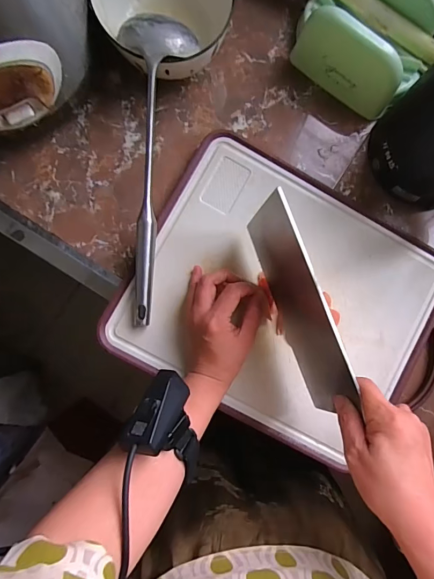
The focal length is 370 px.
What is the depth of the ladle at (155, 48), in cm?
39.8
